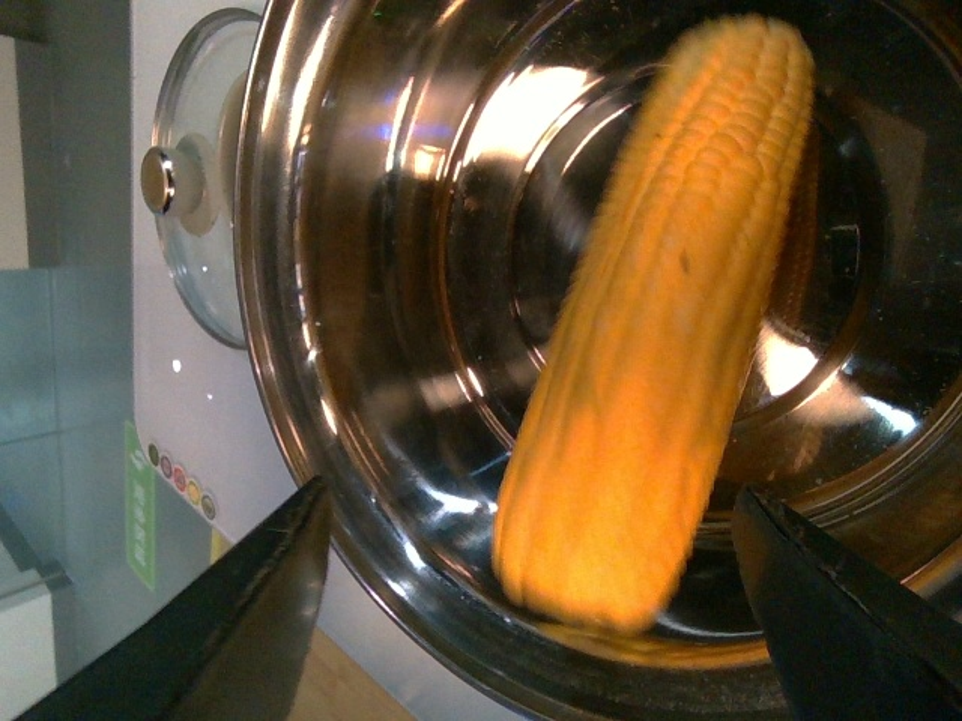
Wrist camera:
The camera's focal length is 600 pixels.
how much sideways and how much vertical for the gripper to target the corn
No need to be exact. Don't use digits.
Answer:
four centimetres right and one centimetre up
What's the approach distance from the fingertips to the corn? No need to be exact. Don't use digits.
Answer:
five centimetres
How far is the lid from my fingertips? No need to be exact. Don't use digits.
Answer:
forty centimetres
